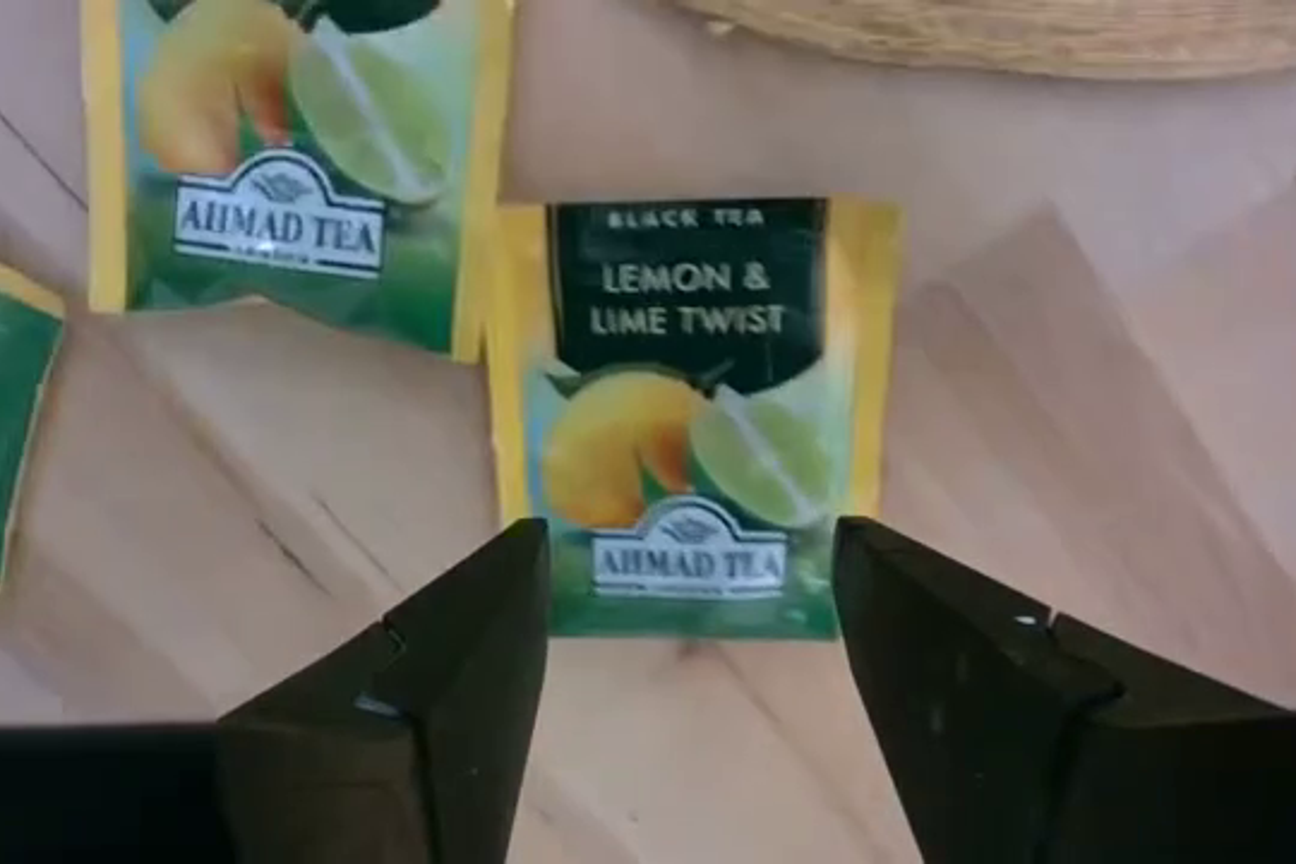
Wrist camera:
Is the green-and-yellow sachet at 685,409's width under 10 centimetres? (Y/N) Answer: Y
Report the depth value at the green-and-yellow sachet at 685,409. Measure in centimetres. Round it. Tell me briefly. Answer: Looks like 13 centimetres.
